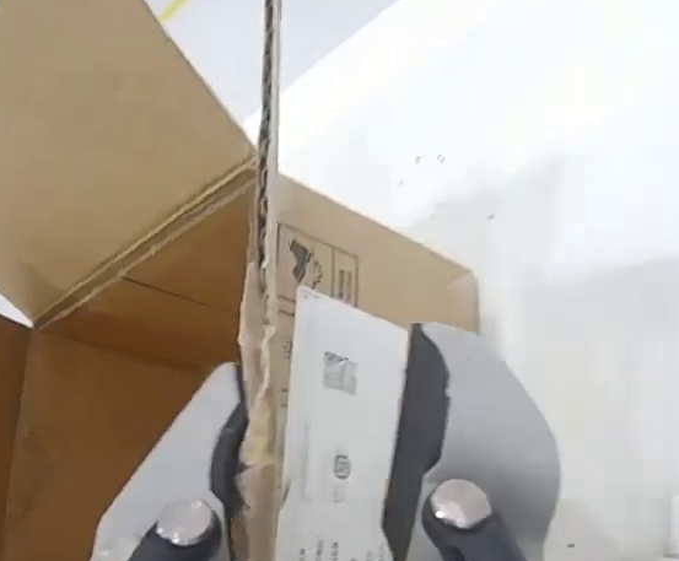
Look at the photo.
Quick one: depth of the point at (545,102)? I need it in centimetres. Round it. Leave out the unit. 36
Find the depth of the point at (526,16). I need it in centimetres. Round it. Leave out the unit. 38
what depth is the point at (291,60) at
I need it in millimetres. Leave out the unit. 1847
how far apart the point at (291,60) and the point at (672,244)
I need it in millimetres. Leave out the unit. 1715
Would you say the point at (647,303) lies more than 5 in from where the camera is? yes
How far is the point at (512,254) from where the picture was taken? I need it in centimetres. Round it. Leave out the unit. 34
